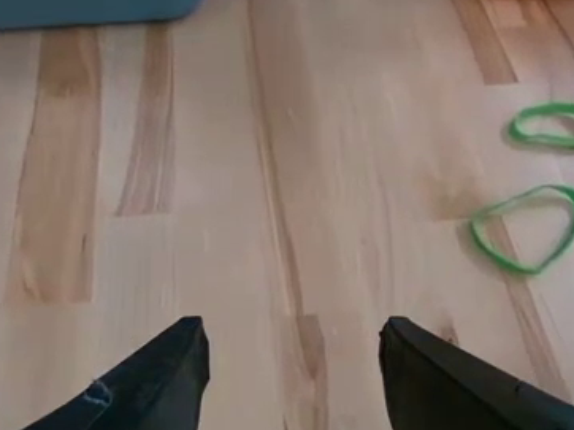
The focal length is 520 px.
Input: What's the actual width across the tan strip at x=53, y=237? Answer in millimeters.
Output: 42 millimeters
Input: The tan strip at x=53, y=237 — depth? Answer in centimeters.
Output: 27.1 centimeters
